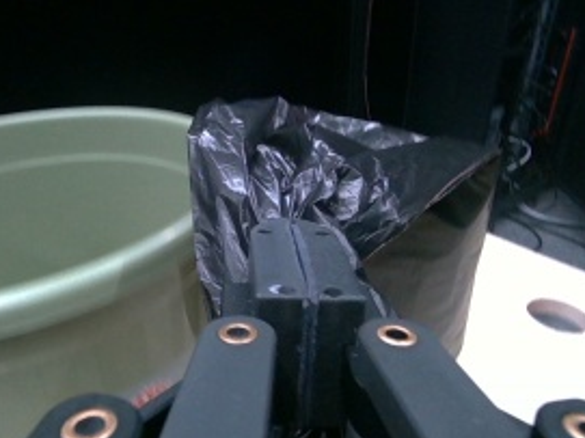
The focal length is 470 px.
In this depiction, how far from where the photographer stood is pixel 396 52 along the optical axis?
1.621 meters

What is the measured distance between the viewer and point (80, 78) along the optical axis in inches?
45.78

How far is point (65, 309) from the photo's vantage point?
130 mm

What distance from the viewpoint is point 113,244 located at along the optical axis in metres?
0.320

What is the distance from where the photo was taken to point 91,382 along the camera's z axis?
161 millimetres

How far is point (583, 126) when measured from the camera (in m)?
1.882

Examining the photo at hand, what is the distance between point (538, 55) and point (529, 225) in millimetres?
657

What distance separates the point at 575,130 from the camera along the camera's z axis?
193.6cm

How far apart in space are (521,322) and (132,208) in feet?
1.102

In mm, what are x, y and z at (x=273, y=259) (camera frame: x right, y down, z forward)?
(-4, 8, 92)

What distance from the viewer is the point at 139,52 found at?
1.235 meters

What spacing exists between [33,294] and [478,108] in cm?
165.9

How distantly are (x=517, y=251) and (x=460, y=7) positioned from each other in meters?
1.207

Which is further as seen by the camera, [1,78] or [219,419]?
[1,78]

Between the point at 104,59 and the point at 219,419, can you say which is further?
the point at 104,59

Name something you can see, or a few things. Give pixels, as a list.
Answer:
- crumpled black plastic bag [303,169]

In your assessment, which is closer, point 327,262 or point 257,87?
point 327,262

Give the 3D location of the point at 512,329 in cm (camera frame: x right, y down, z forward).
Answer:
(18.3, 9.2, 41.3)
